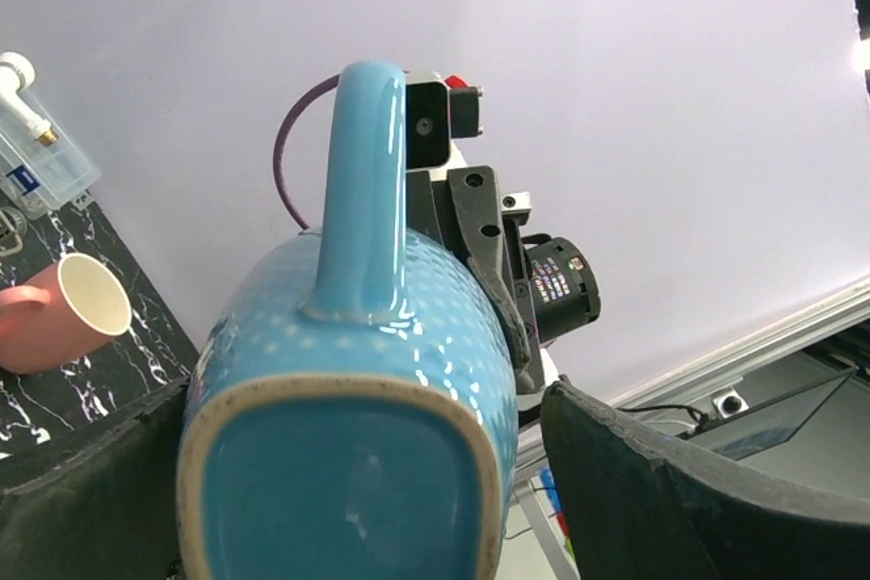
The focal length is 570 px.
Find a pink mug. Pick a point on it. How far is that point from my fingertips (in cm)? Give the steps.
Where the fingertips would meet: pixel (370, 388), depth ≈ 14.9 cm
Pink mug: pixel (50, 315), depth ≈ 46.3 cm
Ahead = object depth - fingertip depth = 46.3 - 14.9 = 31.4 cm
Right of the fingertips ≈ -26.8 cm
Down from the fingertips ≈ -2.2 cm
Straight-line distance = √(ahead² + right² + down²) = √(31.4² + (-26.8)² + (-2.2)²) = 41.3 cm
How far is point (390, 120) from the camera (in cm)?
10.7
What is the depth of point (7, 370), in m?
0.497
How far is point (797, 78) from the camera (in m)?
0.699
